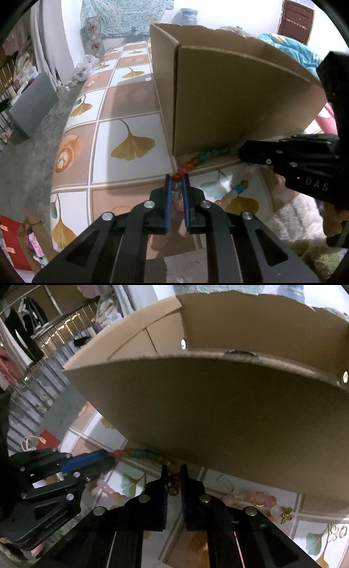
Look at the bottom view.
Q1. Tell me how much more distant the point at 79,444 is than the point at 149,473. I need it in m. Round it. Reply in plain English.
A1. The point at 79,444 is farther by 0.05 m.

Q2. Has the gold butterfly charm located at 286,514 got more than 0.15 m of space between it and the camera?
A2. nope

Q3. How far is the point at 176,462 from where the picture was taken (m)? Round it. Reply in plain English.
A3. Its depth is about 0.13 m.

